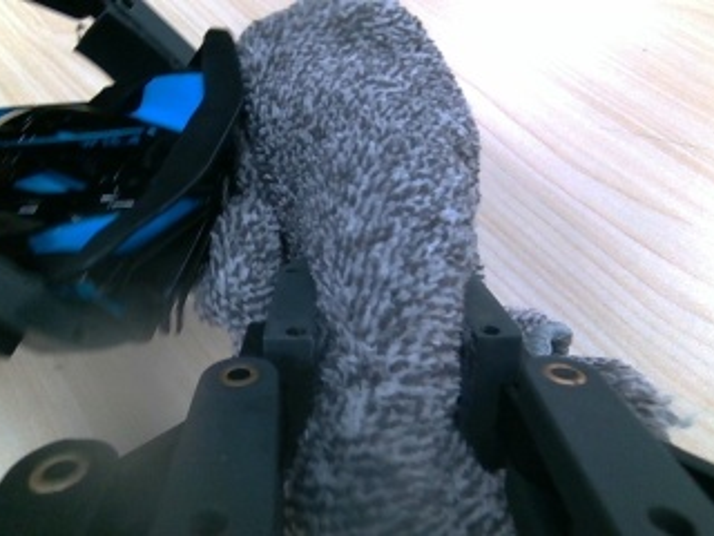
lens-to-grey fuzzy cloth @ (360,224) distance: 8.2 centimetres
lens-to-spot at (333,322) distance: 8.0 centimetres
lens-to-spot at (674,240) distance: 20.1 centimetres
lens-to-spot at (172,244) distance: 9.9 centimetres
